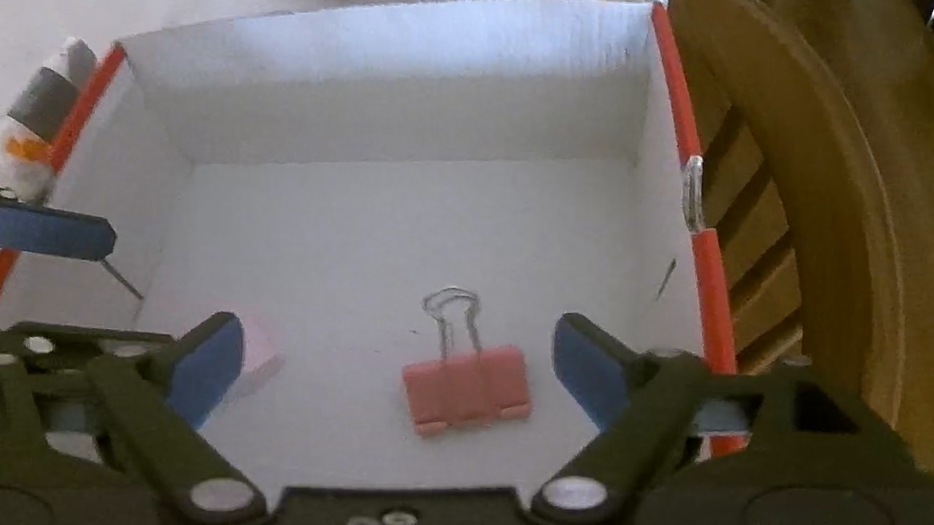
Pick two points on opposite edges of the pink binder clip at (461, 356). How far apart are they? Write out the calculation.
Real span ≈ 4.8 cm
Endpoints: (404, 368), (516, 346)
Span in pixels = √((516 − 404)² + (368 − 346)²) = 114 px
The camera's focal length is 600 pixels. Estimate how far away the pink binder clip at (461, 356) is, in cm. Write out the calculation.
Distance = focal length × real span / span in pixels = 600 × 4.8 / 114 = 25.3 cm
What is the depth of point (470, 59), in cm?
27.6
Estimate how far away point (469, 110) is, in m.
0.302
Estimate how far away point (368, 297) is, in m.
0.296
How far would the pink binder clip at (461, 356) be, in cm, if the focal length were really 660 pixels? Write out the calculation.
Distance = focal length × real span / span in pixels = 660 × 4.8 / 114 = 27.8 cm
